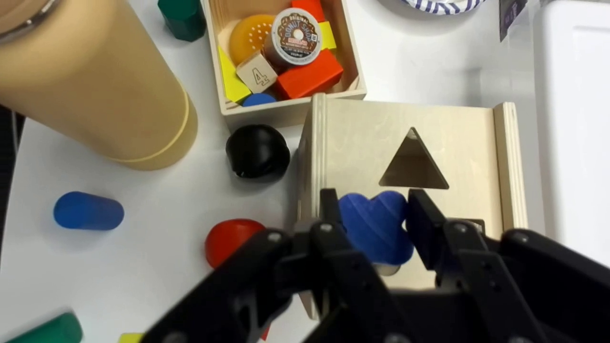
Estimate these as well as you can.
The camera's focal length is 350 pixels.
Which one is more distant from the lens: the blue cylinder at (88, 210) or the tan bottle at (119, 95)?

The blue cylinder

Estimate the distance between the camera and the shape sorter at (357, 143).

Roughly 23.1 cm

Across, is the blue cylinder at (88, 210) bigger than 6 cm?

No

